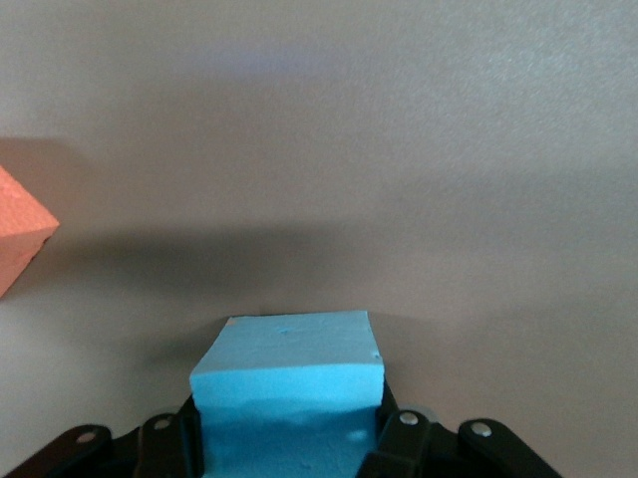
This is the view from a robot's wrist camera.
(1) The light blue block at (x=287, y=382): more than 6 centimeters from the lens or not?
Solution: Yes.
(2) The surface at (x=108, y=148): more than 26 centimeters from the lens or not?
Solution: No.
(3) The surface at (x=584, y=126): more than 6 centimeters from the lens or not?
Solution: Yes.
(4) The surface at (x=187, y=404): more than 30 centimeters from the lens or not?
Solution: No.
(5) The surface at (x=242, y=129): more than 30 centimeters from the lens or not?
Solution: No.
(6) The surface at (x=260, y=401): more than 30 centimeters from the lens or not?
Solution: No.
